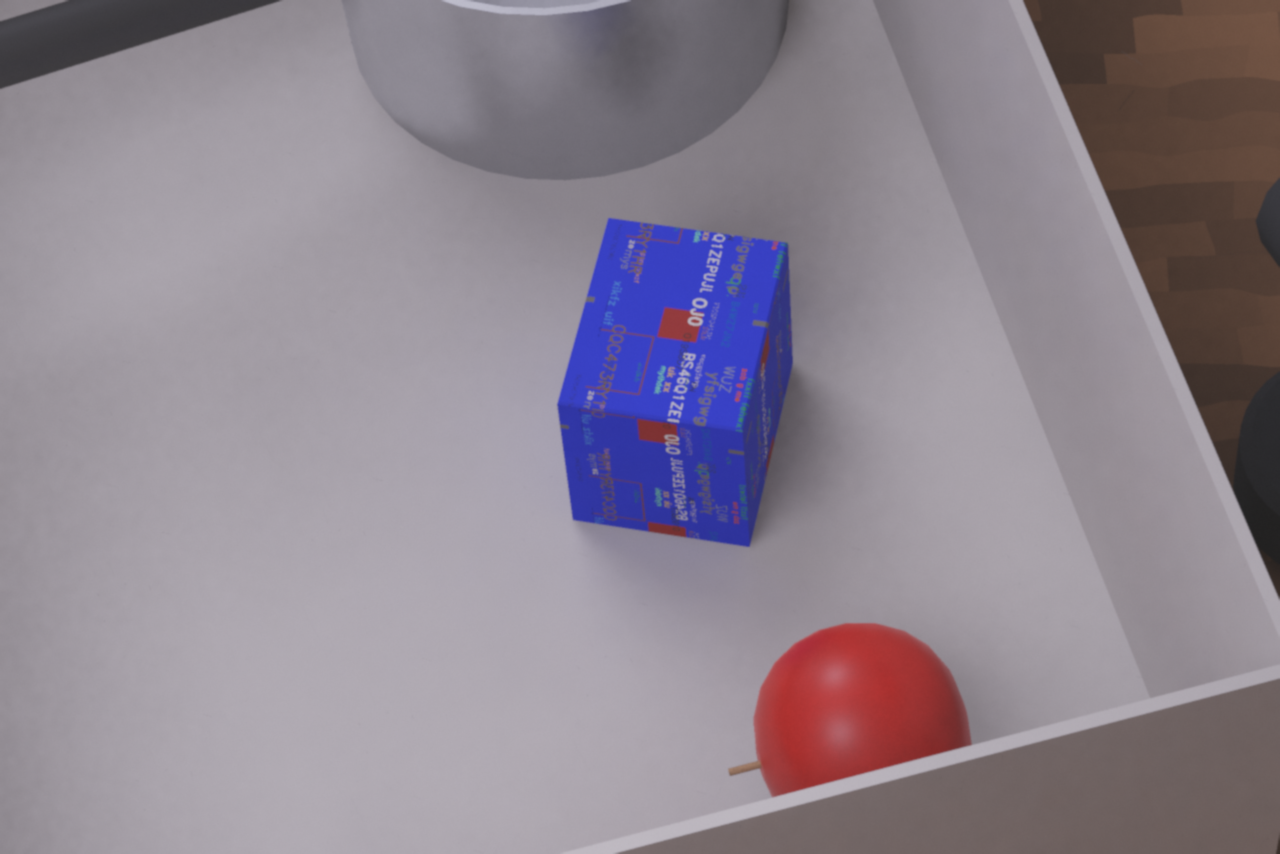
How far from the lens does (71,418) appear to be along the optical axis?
1.296 meters

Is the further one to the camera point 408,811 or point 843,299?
point 843,299

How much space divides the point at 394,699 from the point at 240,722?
5.1 centimetres

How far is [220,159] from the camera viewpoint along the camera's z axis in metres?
1.356

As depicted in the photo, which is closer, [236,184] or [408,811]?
[408,811]

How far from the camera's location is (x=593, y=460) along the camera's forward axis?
4.018 feet

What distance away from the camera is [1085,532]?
1.244m

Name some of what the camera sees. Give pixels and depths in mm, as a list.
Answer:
- box (677,381): 1203 mm

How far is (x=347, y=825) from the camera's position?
1.199 metres

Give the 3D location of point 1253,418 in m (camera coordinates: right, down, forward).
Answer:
(0.203, -0.003, 1.229)

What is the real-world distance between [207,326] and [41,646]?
13.8cm

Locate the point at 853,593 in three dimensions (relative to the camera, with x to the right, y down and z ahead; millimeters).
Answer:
(71, 56, 1237)

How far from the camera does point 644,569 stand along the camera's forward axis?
1.247m

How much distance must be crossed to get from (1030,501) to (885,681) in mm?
141

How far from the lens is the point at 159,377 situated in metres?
1.303

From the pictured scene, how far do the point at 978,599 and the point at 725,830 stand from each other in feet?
0.817

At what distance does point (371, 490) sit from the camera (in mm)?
1272
